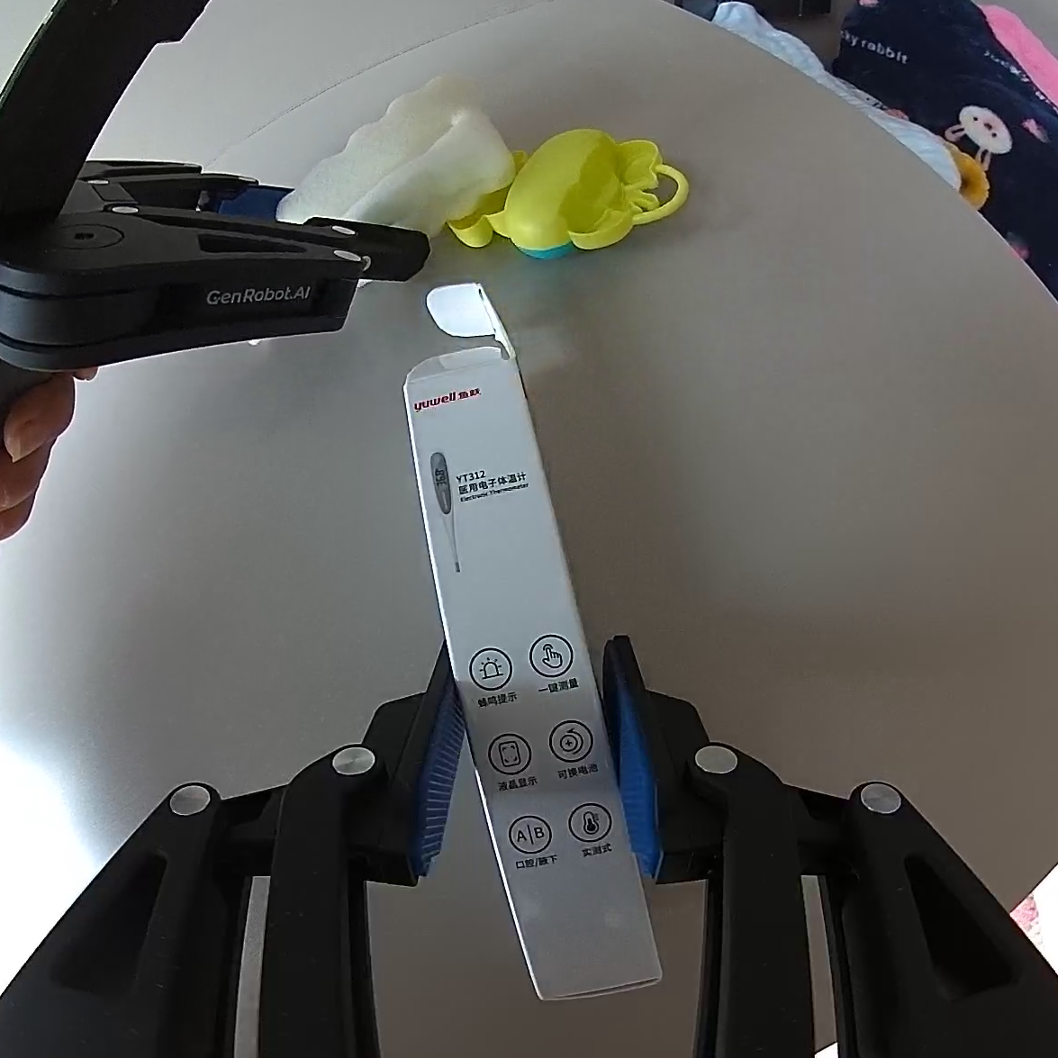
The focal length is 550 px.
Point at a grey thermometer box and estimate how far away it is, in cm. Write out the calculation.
Pixel: (499, 561)
Edge pixels: (458, 689), (590, 659)
Apparent size = sqrt((590 - 458)^2 + (689 - 659)^2) = 135 px
Physical size: about 2.6 cm
Distance = focal length * physical size / apparent size = 550 * 2.6 / 135 = 10.6 cm
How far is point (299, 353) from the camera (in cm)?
18.1
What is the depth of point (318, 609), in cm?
15.5
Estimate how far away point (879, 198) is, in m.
0.16
